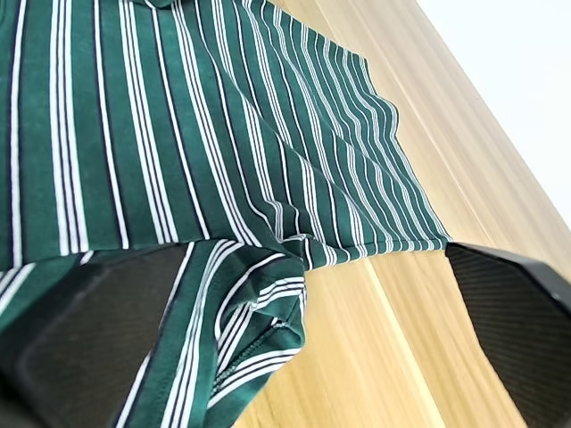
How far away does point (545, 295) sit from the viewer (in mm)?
53

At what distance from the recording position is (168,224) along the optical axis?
0.514 ft

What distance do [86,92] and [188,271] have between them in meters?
0.129

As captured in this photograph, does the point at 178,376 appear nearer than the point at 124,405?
No

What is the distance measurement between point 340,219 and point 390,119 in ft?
0.758

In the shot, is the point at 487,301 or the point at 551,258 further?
the point at 551,258

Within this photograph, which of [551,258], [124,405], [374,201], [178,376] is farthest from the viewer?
[551,258]

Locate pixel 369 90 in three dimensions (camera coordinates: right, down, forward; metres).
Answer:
(0.116, -0.202, 0.397)

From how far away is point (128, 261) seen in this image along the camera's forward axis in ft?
0.207

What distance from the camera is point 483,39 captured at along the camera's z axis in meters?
0.618

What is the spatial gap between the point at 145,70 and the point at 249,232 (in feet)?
0.452

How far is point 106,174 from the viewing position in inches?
6.00

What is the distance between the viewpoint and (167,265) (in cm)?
8.0

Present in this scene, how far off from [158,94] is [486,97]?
29.40 inches

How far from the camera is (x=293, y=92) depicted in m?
0.292

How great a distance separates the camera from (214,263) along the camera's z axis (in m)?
0.148

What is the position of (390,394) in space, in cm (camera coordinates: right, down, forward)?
(7.2, 12.0, 19.6)

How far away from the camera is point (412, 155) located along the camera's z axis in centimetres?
38.9

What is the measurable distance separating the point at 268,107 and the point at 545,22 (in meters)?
0.689

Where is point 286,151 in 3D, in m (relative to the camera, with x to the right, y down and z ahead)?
(-0.003, -0.065, 0.226)

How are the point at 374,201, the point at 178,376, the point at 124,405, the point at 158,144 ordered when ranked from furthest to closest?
the point at 374,201, the point at 158,144, the point at 178,376, the point at 124,405

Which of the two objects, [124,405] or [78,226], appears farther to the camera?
[78,226]

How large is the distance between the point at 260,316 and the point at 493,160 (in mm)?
600
